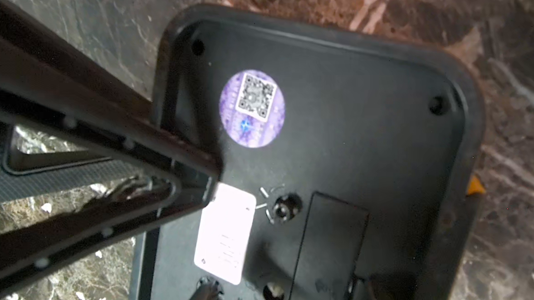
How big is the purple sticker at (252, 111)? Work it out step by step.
Real size ≈ 2.3 cm
Edge pixels: (252, 70), (252, 147)
Apparent size = 147 - 70 = 77 px
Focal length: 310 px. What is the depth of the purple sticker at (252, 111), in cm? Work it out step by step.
Distance = focal length · real size / apparent size = 310 · 2.3 / 77 = 9.3 cm
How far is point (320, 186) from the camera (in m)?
0.093
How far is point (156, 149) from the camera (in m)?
0.087
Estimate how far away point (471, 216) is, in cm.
7.8
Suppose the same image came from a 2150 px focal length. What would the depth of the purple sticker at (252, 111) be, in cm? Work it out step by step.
Distance = focal length · real size / apparent size = 2150 · 2.3 / 77 = 64.2 cm
